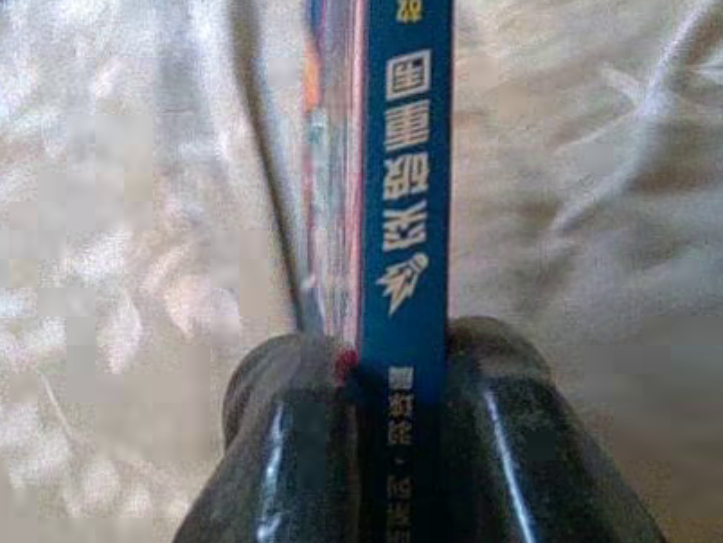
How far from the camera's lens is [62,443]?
0.274m

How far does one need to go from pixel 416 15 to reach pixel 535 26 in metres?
0.282

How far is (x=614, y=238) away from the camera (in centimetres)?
25.1

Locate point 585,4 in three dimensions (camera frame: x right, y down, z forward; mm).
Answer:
(103, -123, 338)

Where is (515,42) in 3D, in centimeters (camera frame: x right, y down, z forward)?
(7.1, -10.6, 33.8)

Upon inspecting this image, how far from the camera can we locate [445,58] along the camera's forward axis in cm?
8.2

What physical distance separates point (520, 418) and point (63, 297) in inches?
11.52

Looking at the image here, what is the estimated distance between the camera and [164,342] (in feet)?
0.939

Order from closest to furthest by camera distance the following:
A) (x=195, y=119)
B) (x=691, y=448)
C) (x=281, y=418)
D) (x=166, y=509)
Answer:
(x=281, y=418) → (x=691, y=448) → (x=166, y=509) → (x=195, y=119)

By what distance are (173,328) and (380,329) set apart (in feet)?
0.723

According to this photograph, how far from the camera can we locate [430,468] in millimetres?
84

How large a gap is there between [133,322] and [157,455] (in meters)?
0.066

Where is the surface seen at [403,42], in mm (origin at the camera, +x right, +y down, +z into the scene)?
(5, -26, 82)

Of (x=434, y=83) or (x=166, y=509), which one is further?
(x=166, y=509)

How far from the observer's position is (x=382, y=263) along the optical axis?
3.27 inches

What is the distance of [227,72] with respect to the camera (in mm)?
387

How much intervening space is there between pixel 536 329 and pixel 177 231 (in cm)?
16.8

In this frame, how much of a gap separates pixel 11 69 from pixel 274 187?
0.820 ft

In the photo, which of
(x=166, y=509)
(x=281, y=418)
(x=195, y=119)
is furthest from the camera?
(x=195, y=119)

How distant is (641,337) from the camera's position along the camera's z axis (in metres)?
0.225

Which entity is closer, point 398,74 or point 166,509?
point 398,74

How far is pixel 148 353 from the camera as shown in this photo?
0.286 metres
